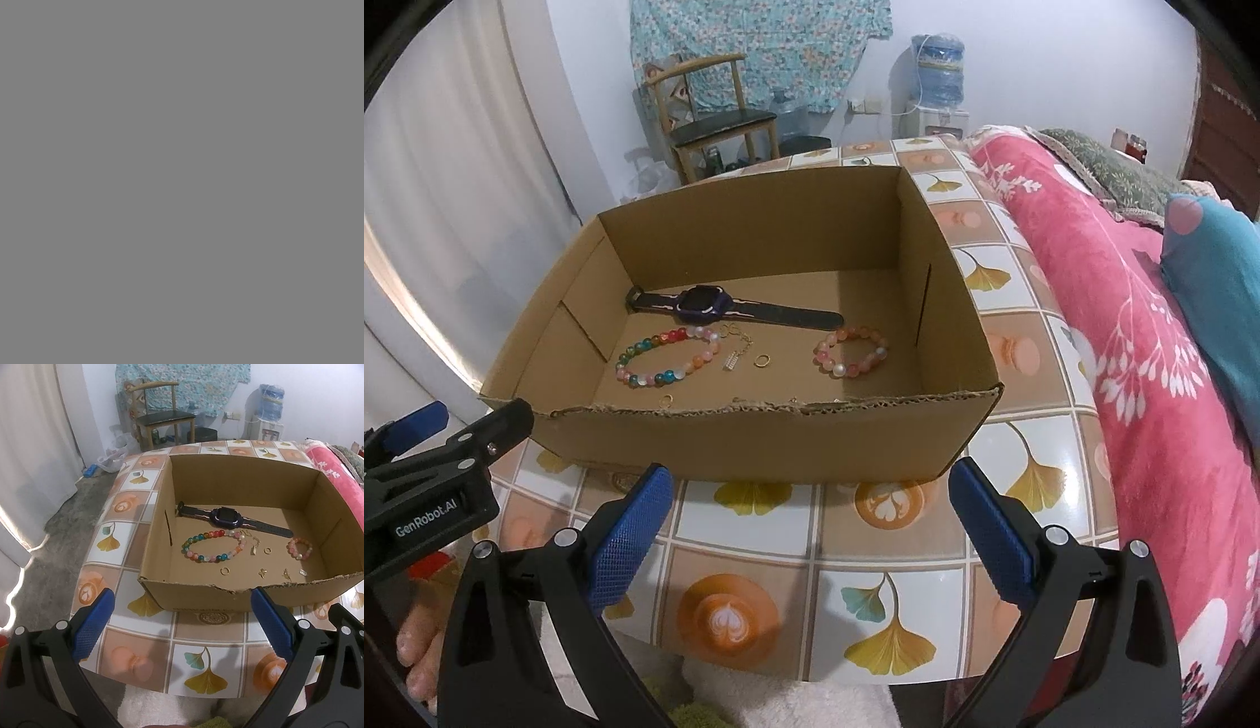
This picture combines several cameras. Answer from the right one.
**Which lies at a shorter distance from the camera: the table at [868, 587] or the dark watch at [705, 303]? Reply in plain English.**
When the table at [868, 587] and the dark watch at [705, 303] are compared by distance to the camera, the closer is the table.

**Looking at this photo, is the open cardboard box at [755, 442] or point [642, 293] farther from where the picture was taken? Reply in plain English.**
Between the open cardboard box at [755, 442] and point [642, 293], the more distant from the lens is point [642, 293].

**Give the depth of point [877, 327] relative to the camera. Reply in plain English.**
The distance between the camera and point [877, 327] comes out to 27.9 centimeters.

